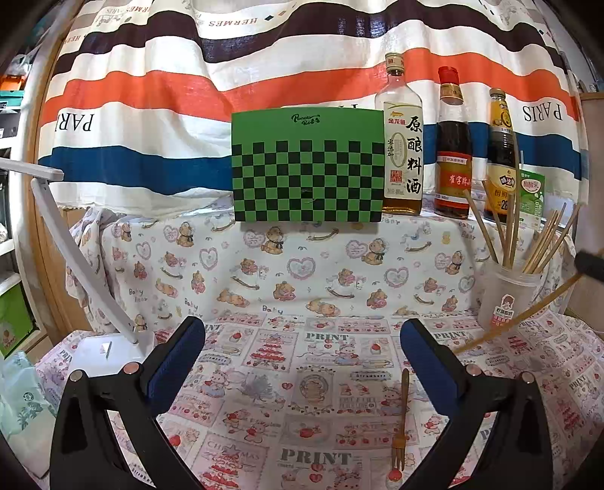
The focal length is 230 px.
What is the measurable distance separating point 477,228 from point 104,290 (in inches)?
19.20

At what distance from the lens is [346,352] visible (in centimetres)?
25.1

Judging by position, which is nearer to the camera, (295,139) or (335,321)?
(295,139)

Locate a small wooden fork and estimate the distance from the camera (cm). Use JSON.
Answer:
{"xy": [401, 422], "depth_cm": 14.7}

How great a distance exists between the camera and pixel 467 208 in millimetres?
289

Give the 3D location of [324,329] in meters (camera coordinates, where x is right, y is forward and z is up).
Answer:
(0.031, 0.296, -0.103)

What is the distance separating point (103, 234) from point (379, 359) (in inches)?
18.57

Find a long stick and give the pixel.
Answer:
(517, 319)

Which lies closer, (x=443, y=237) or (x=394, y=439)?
(x=394, y=439)

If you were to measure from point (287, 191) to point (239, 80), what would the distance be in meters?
0.202

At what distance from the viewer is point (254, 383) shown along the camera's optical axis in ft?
0.664

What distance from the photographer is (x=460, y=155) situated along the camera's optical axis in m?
0.262

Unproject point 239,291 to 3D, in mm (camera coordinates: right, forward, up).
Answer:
(-87, 320, -57)

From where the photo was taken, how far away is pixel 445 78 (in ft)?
0.774

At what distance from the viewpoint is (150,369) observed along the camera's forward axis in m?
0.062

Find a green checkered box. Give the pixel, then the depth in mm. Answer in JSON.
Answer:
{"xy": [308, 166], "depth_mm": 240}

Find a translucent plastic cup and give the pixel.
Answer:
(508, 296)

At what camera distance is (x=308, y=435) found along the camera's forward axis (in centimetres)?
14.5

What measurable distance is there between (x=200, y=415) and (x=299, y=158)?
10.90 inches

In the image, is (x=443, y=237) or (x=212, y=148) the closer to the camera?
(x=443, y=237)

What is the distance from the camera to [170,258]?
1.032 ft
